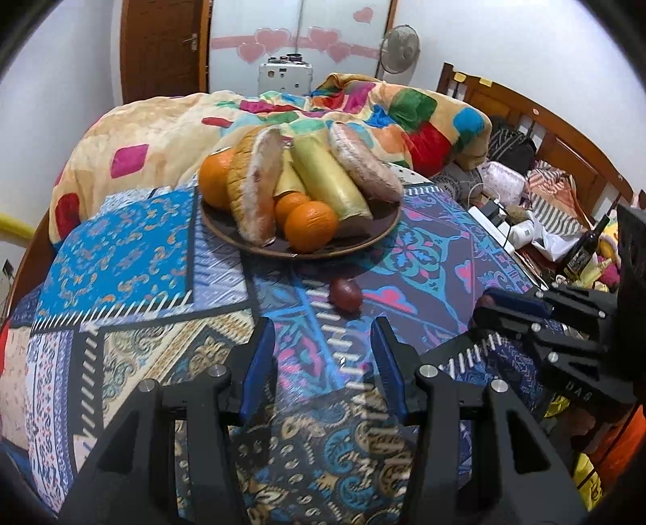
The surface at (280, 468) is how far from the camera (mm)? Approximately 89 millimetres.
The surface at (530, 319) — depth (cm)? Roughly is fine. 11 centimetres from the camera.
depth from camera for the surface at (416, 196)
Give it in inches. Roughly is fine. Estimated at 11 inches.
